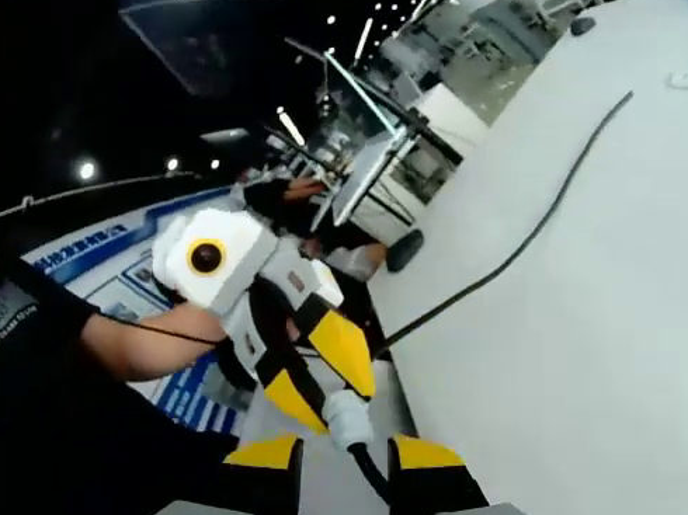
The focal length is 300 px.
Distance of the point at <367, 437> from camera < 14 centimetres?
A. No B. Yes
B.
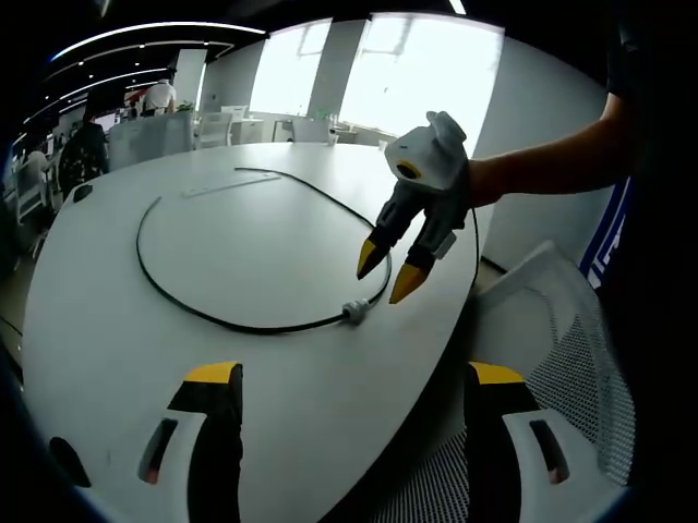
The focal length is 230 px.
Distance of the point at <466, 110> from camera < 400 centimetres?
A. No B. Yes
B.
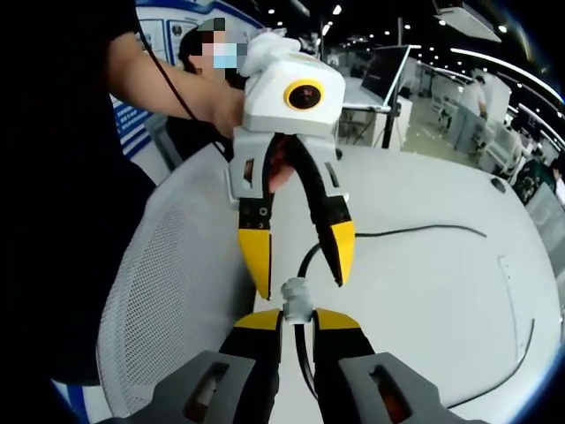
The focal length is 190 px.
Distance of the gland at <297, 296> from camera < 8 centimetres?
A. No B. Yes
A.
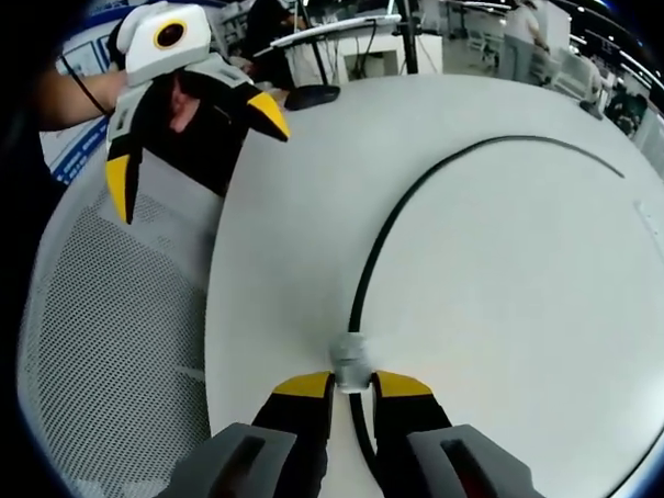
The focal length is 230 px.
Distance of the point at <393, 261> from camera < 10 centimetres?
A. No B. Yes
A.
